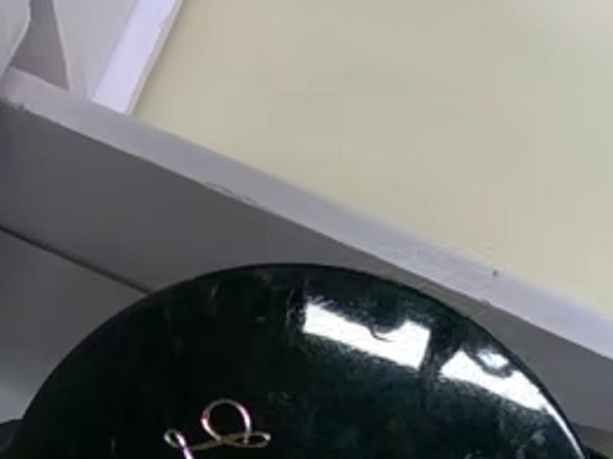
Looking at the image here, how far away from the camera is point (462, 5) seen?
0.209m

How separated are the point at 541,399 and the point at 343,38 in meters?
0.139

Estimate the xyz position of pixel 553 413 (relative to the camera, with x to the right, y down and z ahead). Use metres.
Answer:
(0.020, 0.015, 0.075)

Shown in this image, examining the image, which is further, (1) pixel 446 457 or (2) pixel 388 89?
(2) pixel 388 89

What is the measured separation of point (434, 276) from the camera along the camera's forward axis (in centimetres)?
11.1

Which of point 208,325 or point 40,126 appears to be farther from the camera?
point 40,126

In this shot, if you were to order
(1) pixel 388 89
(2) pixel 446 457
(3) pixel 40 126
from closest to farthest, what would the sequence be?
(2) pixel 446 457 → (3) pixel 40 126 → (1) pixel 388 89

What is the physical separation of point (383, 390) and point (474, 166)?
0.396 feet

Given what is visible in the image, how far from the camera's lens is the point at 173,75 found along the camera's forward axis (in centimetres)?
19.6

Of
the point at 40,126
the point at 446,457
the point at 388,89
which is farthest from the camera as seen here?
the point at 388,89

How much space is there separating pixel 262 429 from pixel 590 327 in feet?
0.186

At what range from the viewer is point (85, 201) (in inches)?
4.94

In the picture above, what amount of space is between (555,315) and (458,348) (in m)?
0.041

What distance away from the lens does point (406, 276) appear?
4.39 inches

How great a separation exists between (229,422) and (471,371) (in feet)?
0.065

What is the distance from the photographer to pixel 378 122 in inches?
7.58

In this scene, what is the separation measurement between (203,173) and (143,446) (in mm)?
48

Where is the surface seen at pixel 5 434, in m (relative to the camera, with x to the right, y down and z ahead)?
(-0.026, 0.018, 0.078)

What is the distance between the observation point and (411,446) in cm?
7.2

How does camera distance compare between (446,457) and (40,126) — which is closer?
(446,457)

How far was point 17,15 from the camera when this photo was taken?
4.34 inches

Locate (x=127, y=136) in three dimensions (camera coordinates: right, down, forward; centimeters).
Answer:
(-2.2, -1.1, 11.4)

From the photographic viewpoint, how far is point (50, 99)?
11.5cm
